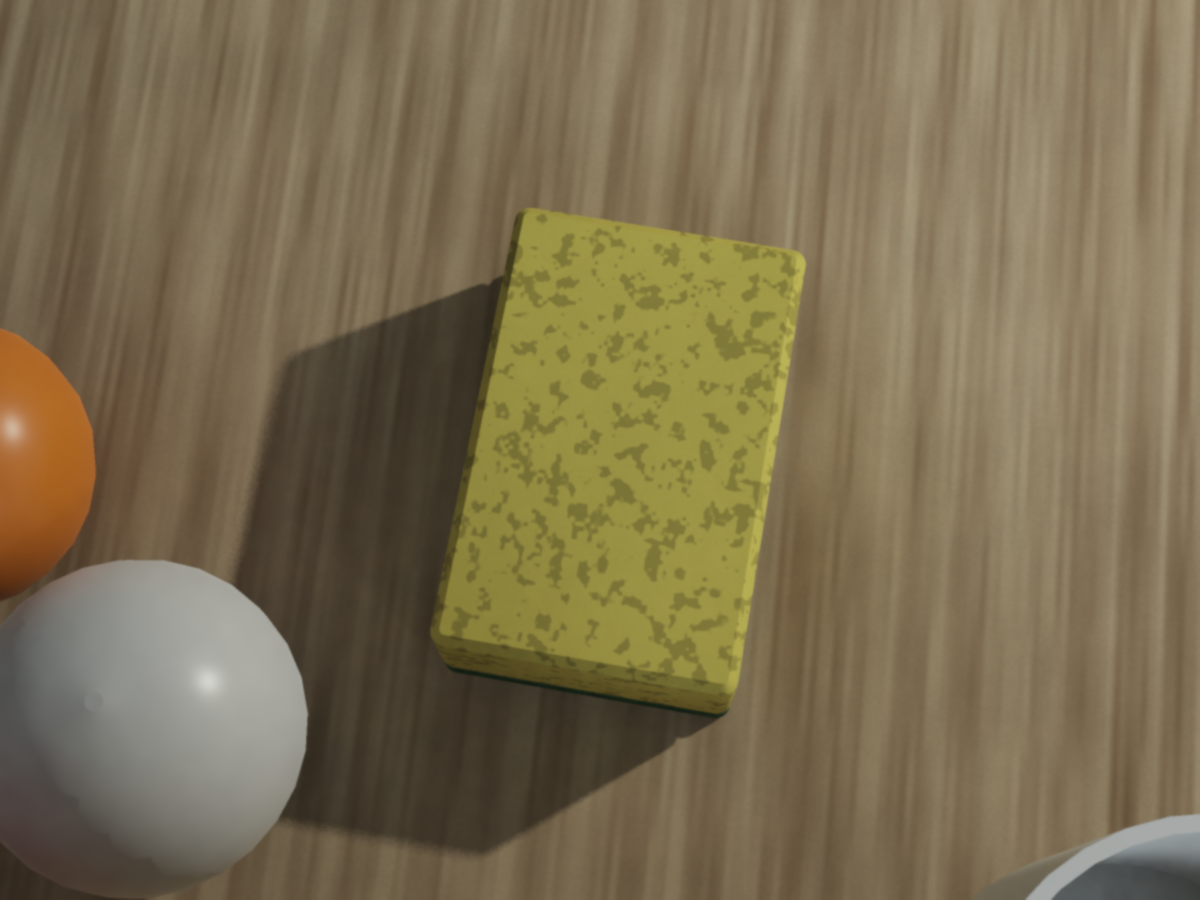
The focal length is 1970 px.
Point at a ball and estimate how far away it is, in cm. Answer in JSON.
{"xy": [143, 728], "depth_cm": 35.9}
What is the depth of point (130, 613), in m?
0.369
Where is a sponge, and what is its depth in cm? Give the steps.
Pixel: (620, 463)
Endpoints: (578, 693), (655, 228)
Apparent span = √((655 − 578)² + (693 − 228)²) = 471 px
Physical span ≈ 10.0 cm
Depth = focal length × physical span ÷ apparent span = 1970 × 10.0 ÷ 471 = 41.8 cm
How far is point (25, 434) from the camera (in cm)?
39.2
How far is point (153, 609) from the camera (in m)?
0.371
